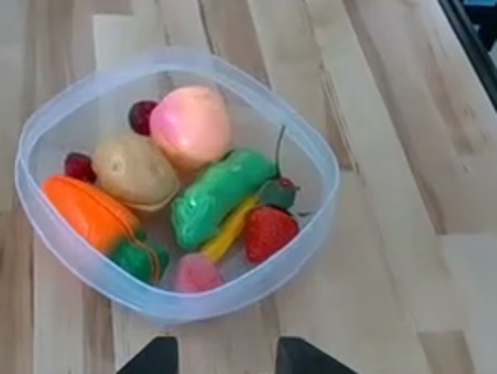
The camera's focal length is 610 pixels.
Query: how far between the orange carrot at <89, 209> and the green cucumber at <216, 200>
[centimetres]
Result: 7.3 cm.
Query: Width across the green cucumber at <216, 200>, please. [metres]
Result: 0.029 m.
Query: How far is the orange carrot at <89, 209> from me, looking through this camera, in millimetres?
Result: 339 mm.
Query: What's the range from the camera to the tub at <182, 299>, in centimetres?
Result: 32.4 cm.
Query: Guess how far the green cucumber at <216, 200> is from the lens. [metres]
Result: 0.353 m.
